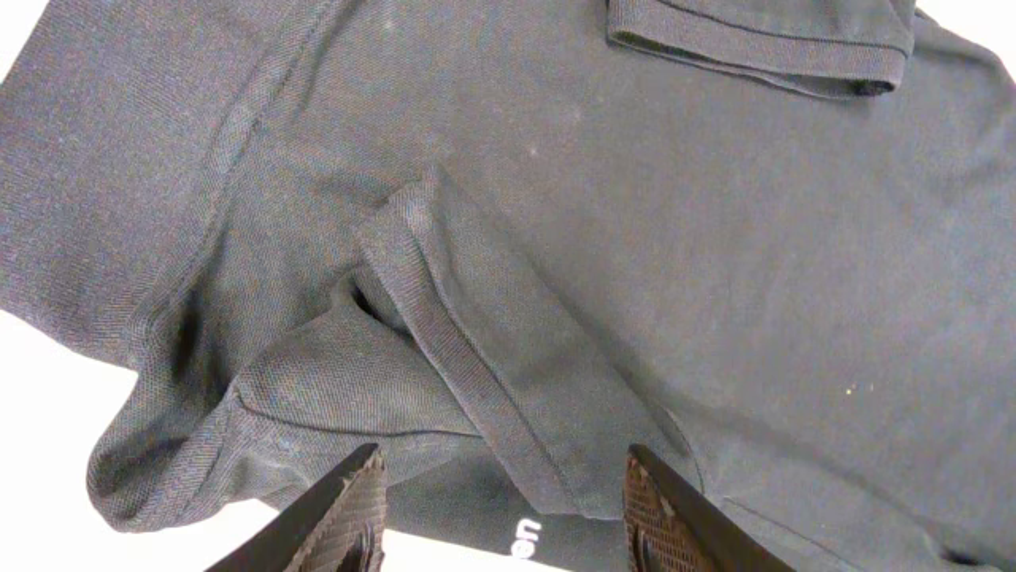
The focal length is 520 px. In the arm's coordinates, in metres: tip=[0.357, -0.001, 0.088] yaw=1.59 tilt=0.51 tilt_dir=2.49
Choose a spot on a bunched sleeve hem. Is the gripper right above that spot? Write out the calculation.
Bunched sleeve hem: at (462, 340)
Going straight down, the gripper lands at: (429, 377)
Error right in the picture: about 0.014 m
Error up in the picture: about 0.010 m
Picture right, in the arm's axes = (cos(yaw), sin(yaw)) = (cos(1.59), sin(1.59)) = (-0.019, 1.000)
Picture up, in the arm's axes = (-sin(yaw), cos(yaw)) = (-1.000, -0.019)
Move = error right * picture right + error up * picture up = 0.014 * (-0.019, 1.000) + 0.010 * (-1.000, -0.019) = (-0.010, 0.014) m
New position = tip + move = (0.357, -0.001) + (-0.010, 0.014) = (0.347, 0.013) m
Distance to move = sqrt((-0.010)^2 + 0.014^2) = 0.017 m
Lined up (within 0.02 m)? 0.017 < 0.02, so yes
